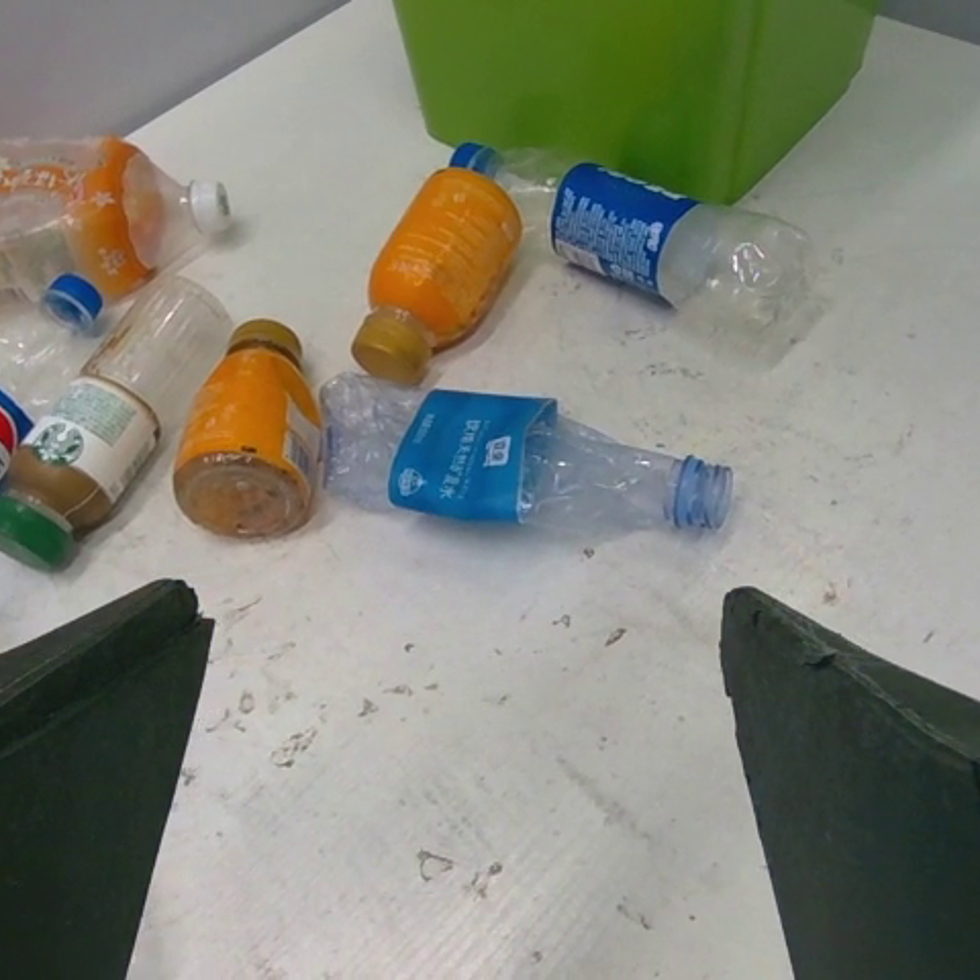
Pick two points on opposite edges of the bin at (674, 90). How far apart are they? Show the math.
True span ≈ 26.6 cm
Edge pixels: (421, 101), (834, 101)
Span in the image = 834 − 421 = 413 px
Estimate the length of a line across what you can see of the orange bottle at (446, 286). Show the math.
True span ≈ 6.2 cm
Edge pixels: (385, 249), (484, 309)
Span in the image = √((484 − 385)² + (309 − 249)²) = 116 px
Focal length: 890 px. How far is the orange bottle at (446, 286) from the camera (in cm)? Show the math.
Depth = focal length × true span ÷ span in the image = 890 × 6.2 ÷ 116 = 47.6 cm
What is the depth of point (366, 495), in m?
0.438
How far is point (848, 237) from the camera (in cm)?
51.2
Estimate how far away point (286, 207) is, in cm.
59.0
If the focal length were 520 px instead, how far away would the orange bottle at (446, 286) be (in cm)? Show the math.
Depth = focal length × true span ÷ span in the image = 520 × 6.2 ÷ 116 = 27.8 cm
